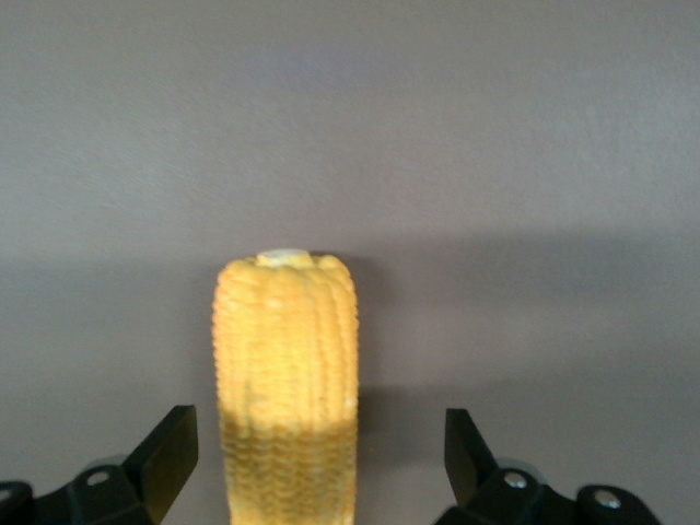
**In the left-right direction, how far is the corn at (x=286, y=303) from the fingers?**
I'd say 0.011 metres to the left.

